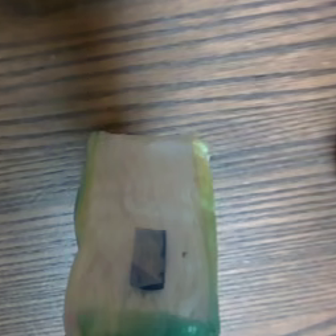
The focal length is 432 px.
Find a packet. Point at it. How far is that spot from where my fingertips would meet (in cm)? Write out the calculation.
Where the fingertips would meet: pixel (125, 325), depth ≈ 9.5 cm
Packet: pixel (142, 252), depth ≈ 7.4 cm
Forward = object depth - fingertip depth = 7.4 - 9.5 = -2.1 cm
Right of the fingertips ≈ 0.3 cm
Down from the fingertips ≈ -2.0 cm
Total distance = √(forward² + right² + down²) = √((-2.1)² + 0.3² + (-2.0)²) = 2.9 cm
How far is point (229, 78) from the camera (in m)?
0.142
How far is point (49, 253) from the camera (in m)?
0.169
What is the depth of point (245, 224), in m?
0.170
